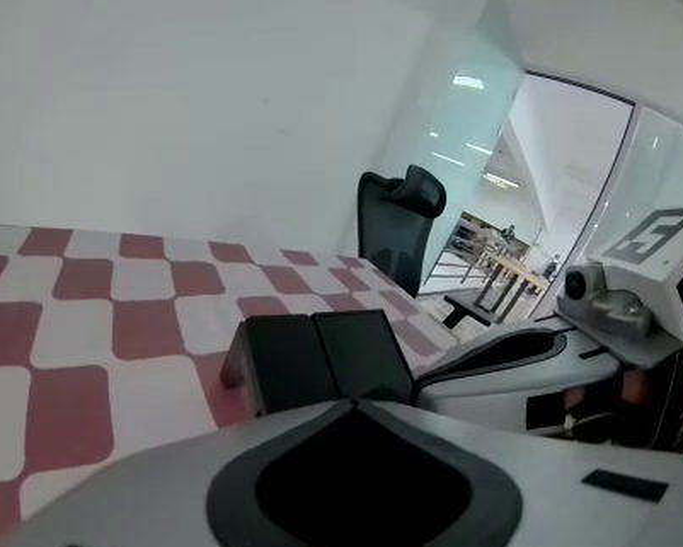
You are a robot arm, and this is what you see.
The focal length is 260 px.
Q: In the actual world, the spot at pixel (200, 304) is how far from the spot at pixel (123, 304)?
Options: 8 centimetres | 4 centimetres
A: 8 centimetres
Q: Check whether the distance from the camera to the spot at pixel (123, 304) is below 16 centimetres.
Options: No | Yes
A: No
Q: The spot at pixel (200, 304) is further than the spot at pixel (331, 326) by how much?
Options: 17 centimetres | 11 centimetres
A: 11 centimetres
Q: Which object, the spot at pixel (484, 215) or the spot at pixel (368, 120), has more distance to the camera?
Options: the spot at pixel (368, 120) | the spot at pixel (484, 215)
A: the spot at pixel (484, 215)
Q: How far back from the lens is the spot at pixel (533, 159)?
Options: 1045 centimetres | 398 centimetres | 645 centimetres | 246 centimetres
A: 246 centimetres
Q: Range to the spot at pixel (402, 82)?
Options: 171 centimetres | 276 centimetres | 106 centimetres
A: 106 centimetres
